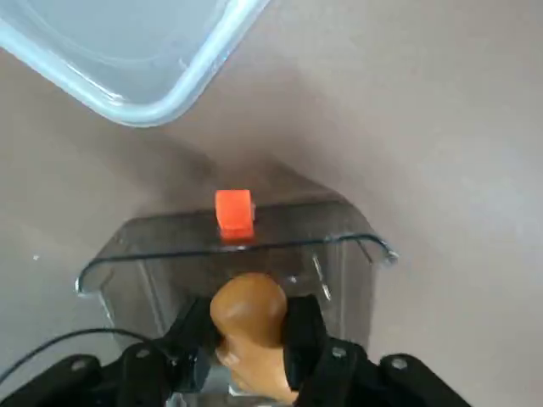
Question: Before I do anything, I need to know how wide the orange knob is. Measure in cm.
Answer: 1.6

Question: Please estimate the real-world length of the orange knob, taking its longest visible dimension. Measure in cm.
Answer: 2.3

